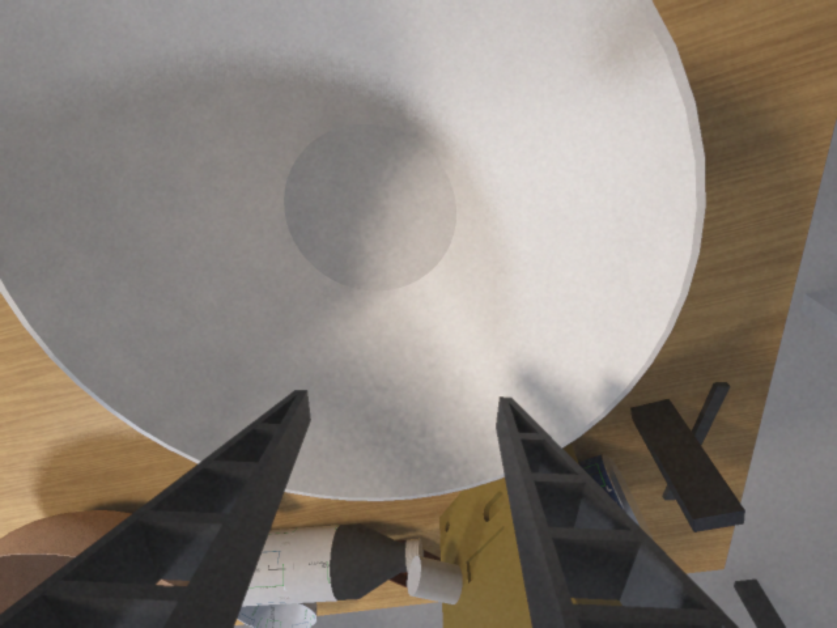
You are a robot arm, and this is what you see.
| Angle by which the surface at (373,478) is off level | 65 deg |
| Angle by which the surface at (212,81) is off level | 51 deg |
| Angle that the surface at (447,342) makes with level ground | 49 deg |
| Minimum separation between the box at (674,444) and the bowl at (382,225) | 5 inches |
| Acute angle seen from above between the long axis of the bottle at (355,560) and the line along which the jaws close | 10 deg |
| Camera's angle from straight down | 34 deg |
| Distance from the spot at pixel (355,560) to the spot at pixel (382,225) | 13 inches |
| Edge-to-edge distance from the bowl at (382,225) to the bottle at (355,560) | 8 inches |
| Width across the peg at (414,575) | 1 inch |
